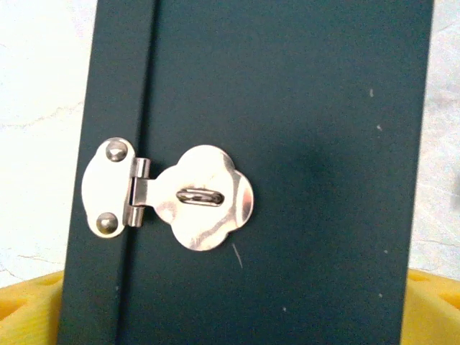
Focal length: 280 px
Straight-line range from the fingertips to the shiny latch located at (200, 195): 4.5 centimeters.
